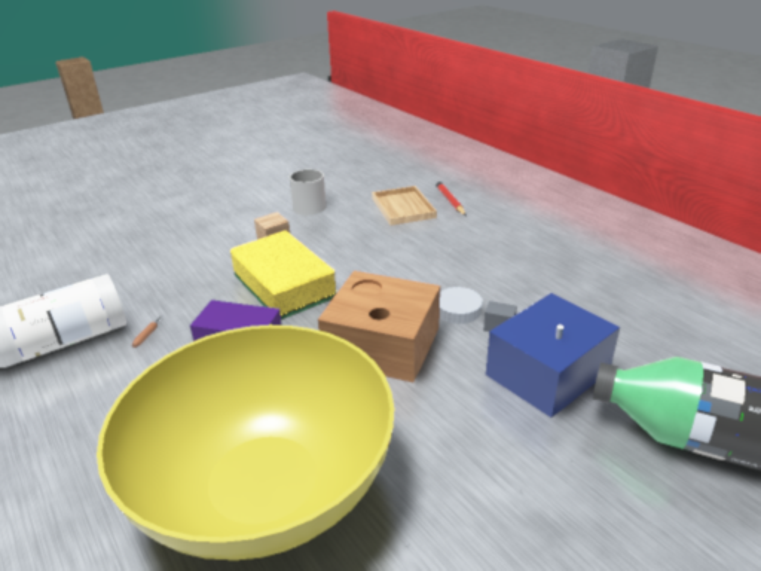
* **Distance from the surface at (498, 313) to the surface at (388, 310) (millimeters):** 110
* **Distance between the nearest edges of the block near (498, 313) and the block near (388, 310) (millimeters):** 42
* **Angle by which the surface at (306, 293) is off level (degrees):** 90
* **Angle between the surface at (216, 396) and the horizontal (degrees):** 49
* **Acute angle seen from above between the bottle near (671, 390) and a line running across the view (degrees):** 25
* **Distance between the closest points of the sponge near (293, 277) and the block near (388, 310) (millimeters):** 31
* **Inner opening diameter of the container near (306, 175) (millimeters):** 42
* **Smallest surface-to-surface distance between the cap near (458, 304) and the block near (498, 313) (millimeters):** 8
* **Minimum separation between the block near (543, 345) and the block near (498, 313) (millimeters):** 20
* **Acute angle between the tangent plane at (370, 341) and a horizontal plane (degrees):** 90
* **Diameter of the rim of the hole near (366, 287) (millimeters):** 29
